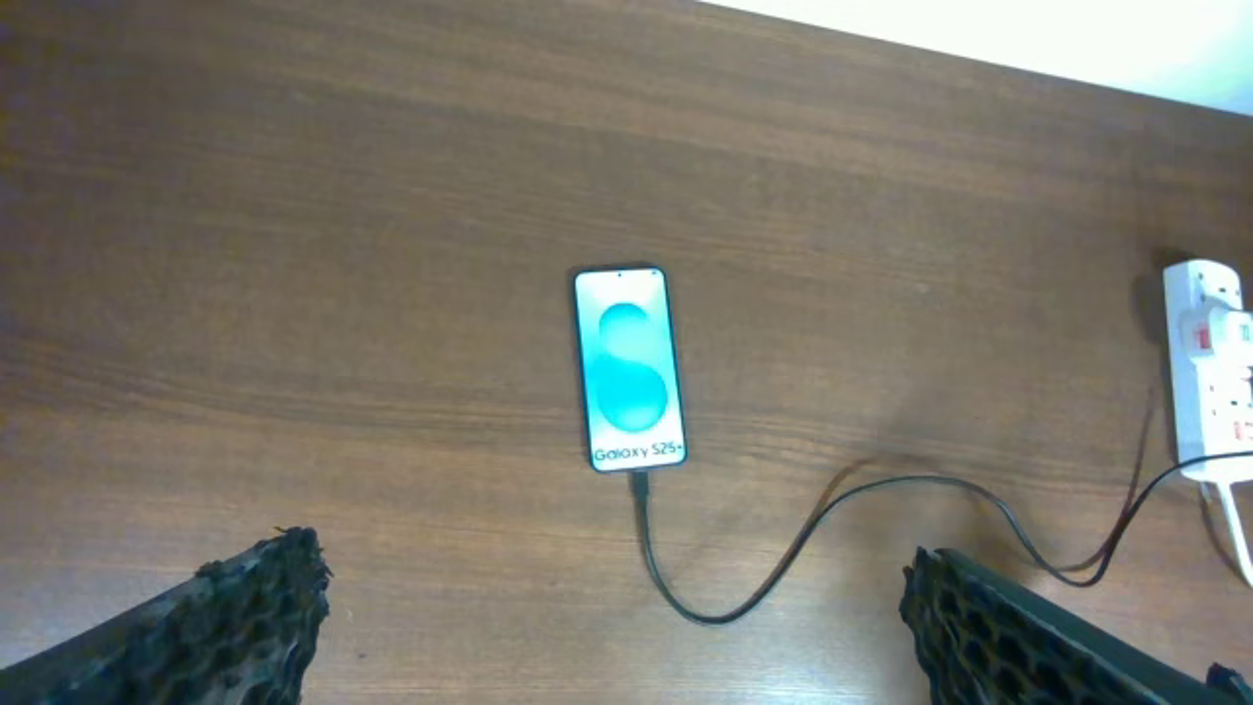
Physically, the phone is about 6.2 inches in length.
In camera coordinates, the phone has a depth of 19.5 inches.
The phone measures 2.9 inches across.
